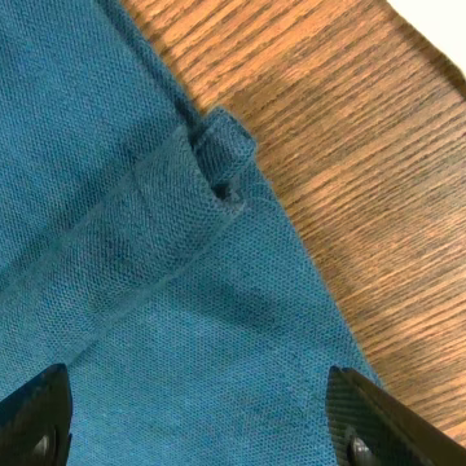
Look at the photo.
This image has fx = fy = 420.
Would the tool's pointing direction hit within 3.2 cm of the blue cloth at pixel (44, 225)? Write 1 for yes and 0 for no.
0
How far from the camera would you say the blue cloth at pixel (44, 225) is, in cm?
The camera depth at the blue cloth at pixel (44, 225) is 12.8 cm.
